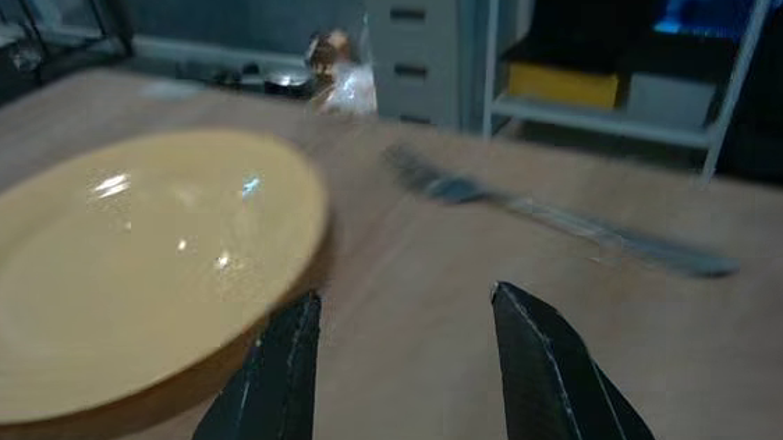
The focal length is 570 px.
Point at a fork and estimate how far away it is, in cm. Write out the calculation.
Location: (563, 220)
Opposite edges: (388, 162), (721, 276)
Apparent span = √((721 - 388)² + (276 - 162)²) = 352 px
Actual span ≈ 16.0 cm
Distance from the camera = focal length · actual span / apparent span = 570 · 16.0 / 352 = 25.9 cm
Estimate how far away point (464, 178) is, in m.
0.28
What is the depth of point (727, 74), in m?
1.18
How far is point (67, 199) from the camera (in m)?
0.29
